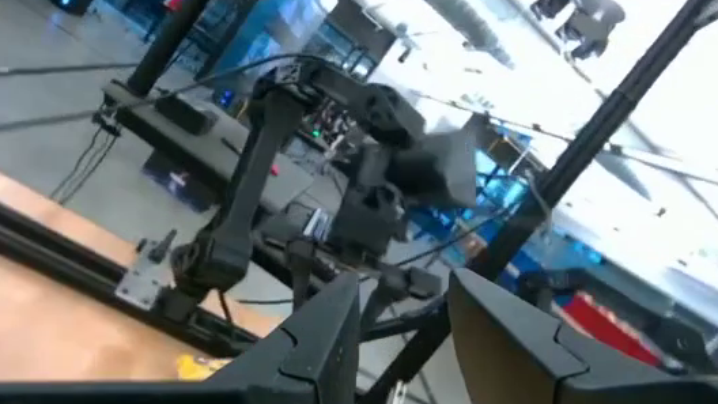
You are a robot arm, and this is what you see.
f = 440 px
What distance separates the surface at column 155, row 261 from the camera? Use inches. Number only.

28.0

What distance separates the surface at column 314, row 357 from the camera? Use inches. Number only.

2.5

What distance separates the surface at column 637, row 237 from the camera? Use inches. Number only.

187.7

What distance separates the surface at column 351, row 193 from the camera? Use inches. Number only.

17.2

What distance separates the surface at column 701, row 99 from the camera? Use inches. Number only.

145.8

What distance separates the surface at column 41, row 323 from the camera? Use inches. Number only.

19.6

